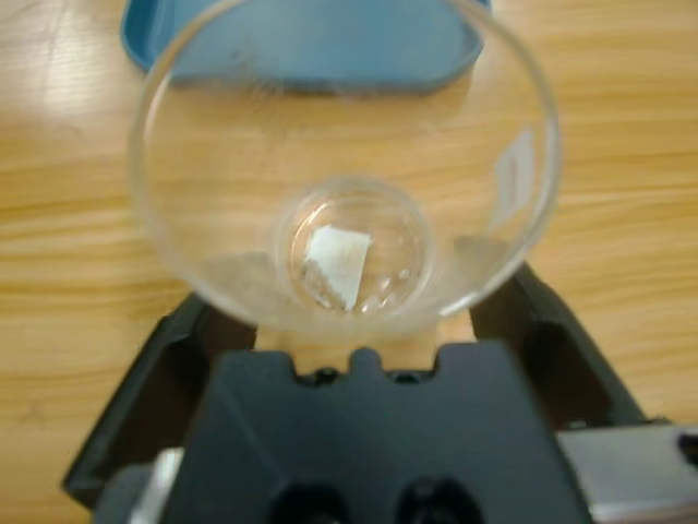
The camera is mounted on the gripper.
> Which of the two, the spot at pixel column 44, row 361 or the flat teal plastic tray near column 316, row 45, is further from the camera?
the flat teal plastic tray near column 316, row 45
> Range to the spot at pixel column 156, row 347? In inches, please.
3.0 in
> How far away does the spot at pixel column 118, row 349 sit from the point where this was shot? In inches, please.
5.1 in
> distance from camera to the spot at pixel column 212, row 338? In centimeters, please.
8.5 cm
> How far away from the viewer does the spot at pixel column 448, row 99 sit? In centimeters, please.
15.0 cm
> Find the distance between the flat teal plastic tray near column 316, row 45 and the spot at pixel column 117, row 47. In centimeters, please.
10.1 cm
